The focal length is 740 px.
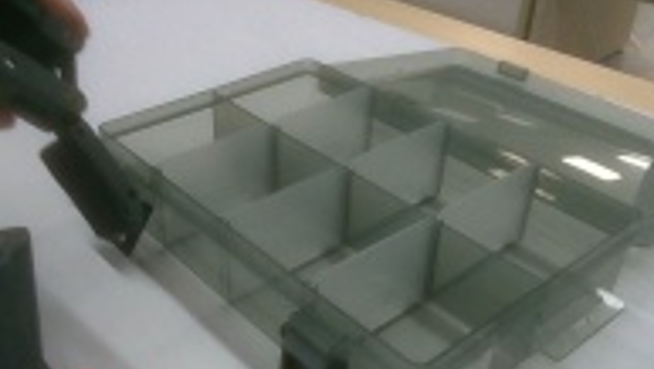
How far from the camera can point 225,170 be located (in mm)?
327

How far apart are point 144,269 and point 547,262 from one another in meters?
0.17

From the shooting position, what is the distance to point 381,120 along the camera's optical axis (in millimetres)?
377

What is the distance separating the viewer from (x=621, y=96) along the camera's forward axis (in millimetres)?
523

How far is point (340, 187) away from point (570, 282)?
0.10 meters

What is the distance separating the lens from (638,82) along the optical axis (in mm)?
541

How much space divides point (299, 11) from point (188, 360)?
37.7 centimetres

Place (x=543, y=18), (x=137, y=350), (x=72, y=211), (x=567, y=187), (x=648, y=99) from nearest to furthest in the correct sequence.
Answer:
(x=137, y=350) < (x=567, y=187) < (x=72, y=211) < (x=648, y=99) < (x=543, y=18)

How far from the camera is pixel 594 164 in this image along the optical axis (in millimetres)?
402

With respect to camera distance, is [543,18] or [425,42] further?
[543,18]

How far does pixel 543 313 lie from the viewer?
24.7 cm

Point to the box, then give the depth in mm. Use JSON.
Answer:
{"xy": [381, 214], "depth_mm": 300}

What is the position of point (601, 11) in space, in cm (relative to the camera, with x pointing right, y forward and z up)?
(74.9, 208.2, 47.2)

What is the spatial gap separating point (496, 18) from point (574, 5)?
49.9 cm

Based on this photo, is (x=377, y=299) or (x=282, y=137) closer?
(x=377, y=299)

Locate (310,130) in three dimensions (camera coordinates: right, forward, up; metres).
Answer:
(-0.009, 0.355, 0.026)

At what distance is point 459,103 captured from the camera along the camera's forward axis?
1.483 ft

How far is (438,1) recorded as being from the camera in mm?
2572
